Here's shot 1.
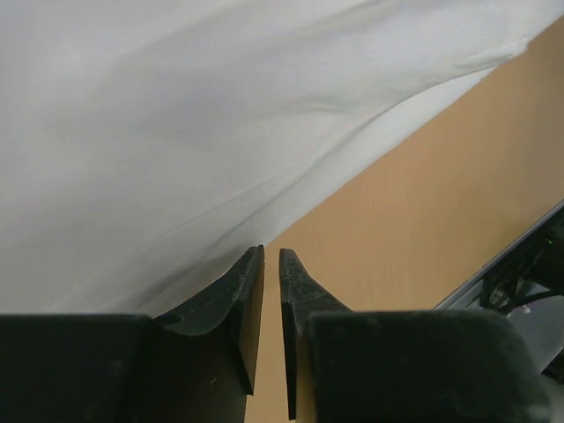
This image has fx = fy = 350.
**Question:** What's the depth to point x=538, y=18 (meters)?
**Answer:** Around 0.231 m.

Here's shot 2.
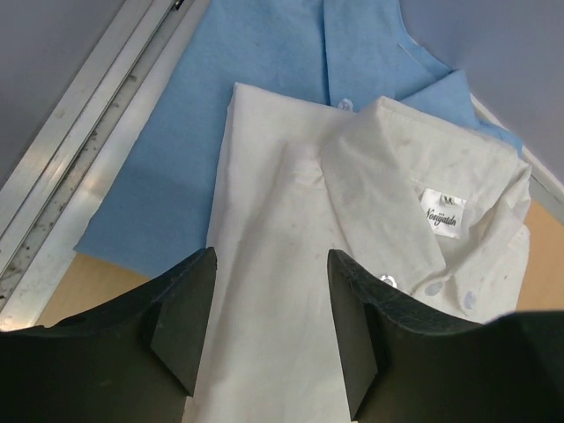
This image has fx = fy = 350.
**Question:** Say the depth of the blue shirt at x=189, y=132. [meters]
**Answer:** Around 0.188 m.

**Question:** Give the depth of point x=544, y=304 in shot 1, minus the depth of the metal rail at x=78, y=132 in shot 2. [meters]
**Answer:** 0.339 m.

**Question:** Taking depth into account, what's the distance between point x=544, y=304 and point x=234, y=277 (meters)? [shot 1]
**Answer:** Around 0.606 m.

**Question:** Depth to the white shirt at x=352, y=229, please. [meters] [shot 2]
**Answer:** Around 0.191 m.

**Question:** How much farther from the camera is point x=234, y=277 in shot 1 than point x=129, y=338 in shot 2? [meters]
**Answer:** 0.036 m.

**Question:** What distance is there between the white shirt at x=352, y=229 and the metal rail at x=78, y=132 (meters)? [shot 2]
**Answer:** Around 0.161 m.

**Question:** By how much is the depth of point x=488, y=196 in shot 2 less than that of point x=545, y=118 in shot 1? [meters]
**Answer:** 0.084 m.

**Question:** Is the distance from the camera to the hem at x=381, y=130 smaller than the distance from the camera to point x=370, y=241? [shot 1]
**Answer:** Yes.

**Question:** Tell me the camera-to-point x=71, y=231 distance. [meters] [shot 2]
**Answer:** Around 0.189 m.

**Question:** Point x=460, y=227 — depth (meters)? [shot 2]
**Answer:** Around 0.218 m.

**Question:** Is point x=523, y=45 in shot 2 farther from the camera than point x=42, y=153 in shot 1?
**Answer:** Yes.

